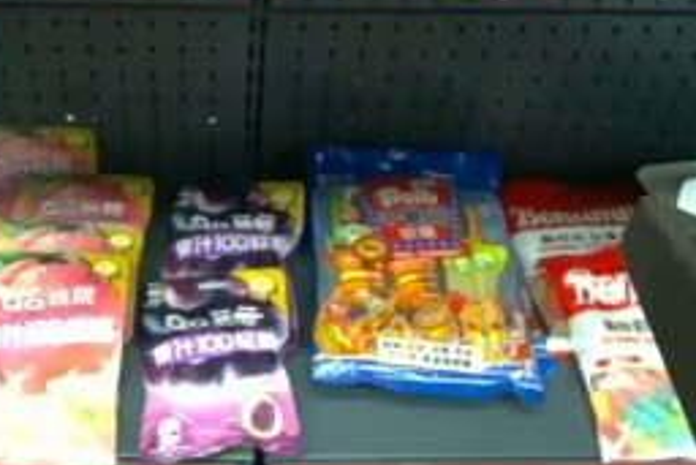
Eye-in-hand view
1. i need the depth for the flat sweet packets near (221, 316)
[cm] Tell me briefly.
Roughly 65.8 centimeters from the viewpoint.
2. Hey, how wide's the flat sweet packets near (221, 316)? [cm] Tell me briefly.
Maybe 9.8 centimeters.
